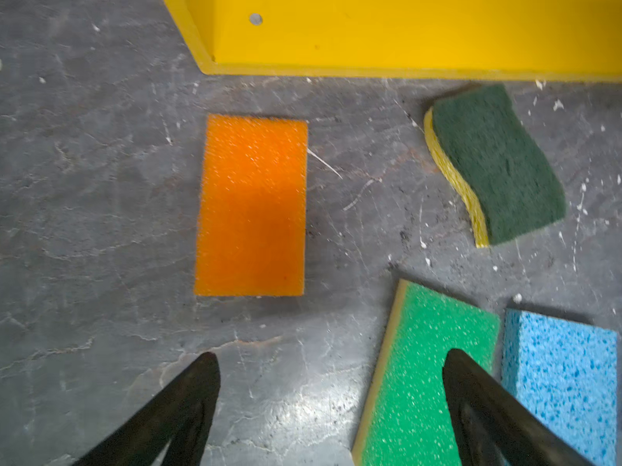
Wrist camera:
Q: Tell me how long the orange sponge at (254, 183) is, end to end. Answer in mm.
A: 112 mm.
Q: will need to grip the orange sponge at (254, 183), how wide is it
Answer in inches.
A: 2.7 in.
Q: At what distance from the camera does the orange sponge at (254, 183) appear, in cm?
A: 17.5 cm.
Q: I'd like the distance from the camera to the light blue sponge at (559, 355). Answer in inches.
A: 7.2 in.
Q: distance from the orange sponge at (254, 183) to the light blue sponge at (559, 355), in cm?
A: 24.0 cm.
